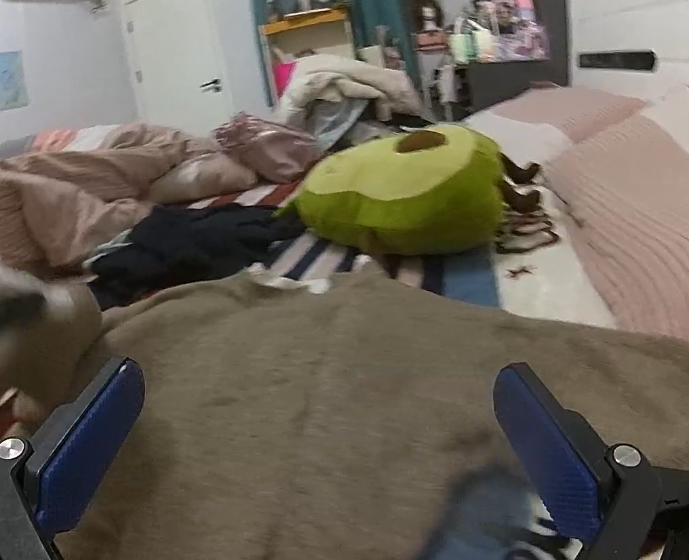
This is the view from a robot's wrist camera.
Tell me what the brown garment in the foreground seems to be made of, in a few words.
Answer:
Soft knitted fabric
How far is point x=126, y=17 from me, looking through this camera? No need to be exact.
Answer:
280 centimeters
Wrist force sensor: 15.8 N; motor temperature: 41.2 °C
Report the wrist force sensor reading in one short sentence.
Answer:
The wrist force sensor reads 15.8 N.
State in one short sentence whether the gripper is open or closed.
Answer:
The gripper is open.
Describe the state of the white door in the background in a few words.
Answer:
Shut
point x=40, y=165 vs the pink quilt at x=88, y=188, which is further away
Answer:
the pink quilt at x=88, y=188
Which one's nearer, the green avocado plush at x=407, y=196 or point x=222, y=446?
Answer:
point x=222, y=446
